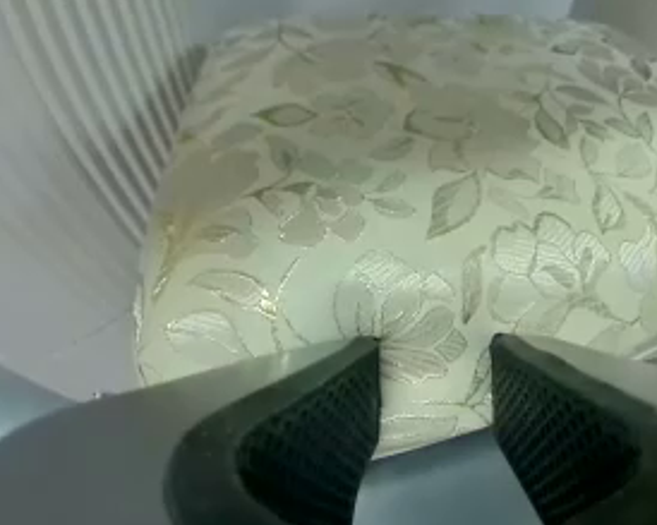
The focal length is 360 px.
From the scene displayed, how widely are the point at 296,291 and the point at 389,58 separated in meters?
0.128

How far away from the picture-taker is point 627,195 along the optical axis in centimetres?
10.8

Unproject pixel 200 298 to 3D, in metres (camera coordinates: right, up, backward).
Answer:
(-0.041, -0.012, -0.121)

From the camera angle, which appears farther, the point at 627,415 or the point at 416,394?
the point at 416,394

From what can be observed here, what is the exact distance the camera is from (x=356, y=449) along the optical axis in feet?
0.323

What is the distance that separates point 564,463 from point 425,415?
0.176 ft

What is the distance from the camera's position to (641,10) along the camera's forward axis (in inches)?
7.78

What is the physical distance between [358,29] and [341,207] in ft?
0.462

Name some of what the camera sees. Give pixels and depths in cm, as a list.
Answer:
- cushion (456, 178): 11.6 cm

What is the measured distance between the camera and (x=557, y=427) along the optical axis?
0.230 ft

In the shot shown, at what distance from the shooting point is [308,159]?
0.419 ft

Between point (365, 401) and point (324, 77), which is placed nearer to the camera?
point (365, 401)

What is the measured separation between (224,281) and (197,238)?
0.060 ft

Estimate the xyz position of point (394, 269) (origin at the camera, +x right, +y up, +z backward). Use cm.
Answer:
(2.0, -0.3, -11.1)

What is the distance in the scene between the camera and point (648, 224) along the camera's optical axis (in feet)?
0.335

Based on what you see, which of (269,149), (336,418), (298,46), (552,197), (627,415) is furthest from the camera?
(298,46)

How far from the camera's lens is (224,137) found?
13.9 centimetres

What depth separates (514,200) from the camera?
0.363 ft
